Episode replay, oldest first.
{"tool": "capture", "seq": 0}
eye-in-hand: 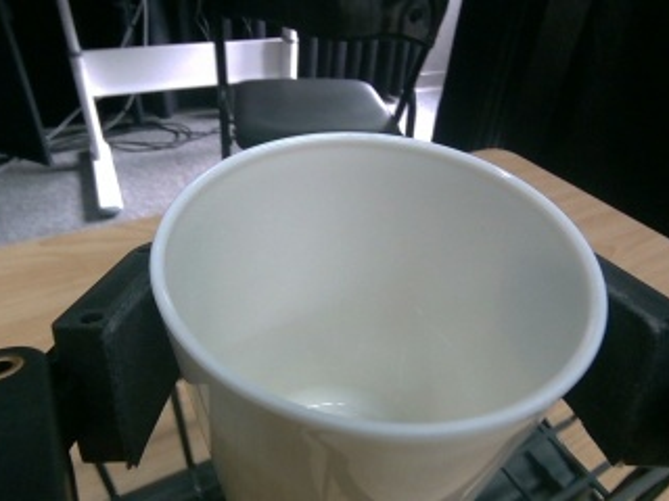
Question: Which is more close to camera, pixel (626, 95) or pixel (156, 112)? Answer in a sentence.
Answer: Pixel (626, 95) is closest.

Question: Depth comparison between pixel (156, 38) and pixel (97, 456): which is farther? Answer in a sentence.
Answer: It's pixel (156, 38).

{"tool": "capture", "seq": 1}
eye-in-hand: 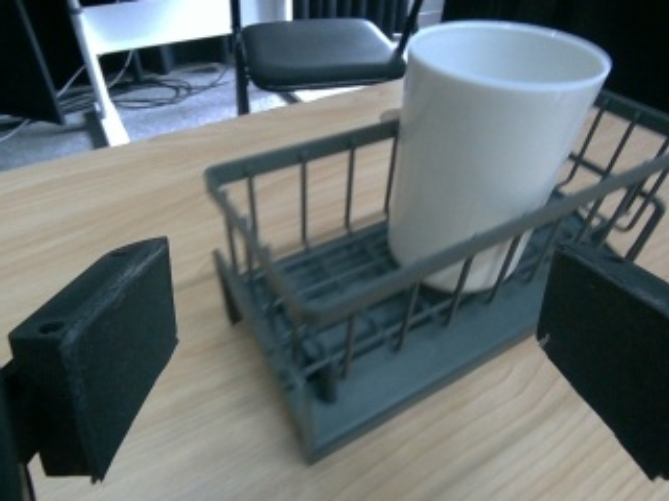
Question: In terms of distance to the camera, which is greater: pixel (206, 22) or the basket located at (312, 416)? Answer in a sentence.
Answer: Pixel (206, 22) lies farther out.

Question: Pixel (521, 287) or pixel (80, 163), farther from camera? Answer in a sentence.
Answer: It's pixel (80, 163).

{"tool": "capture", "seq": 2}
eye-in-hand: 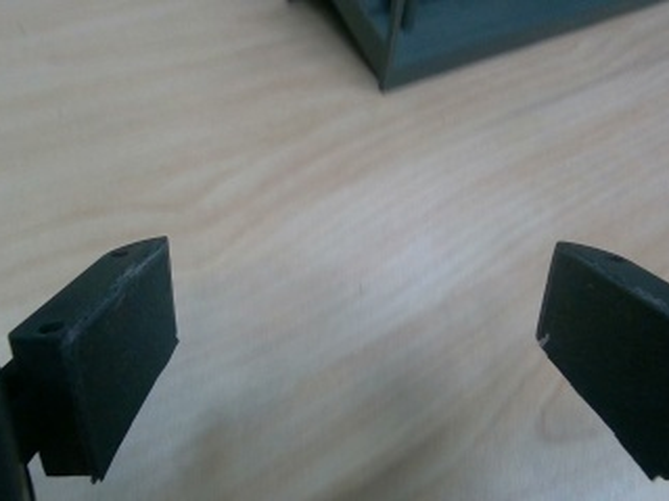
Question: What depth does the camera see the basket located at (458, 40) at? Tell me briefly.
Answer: 20.3 centimeters.

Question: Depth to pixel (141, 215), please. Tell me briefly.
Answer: Around 14.9 centimeters.

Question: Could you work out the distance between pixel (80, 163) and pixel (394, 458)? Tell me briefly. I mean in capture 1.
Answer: Best guess: 34.1 centimeters.

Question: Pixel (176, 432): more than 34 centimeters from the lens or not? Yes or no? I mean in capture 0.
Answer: No.

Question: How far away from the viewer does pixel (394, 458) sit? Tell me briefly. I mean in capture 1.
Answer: 20.7 centimeters.

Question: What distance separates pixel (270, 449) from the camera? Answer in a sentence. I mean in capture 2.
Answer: I'd say 11.1 centimeters.

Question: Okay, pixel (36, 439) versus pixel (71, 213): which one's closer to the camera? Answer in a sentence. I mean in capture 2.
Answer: Pixel (36, 439) is closer to the camera.

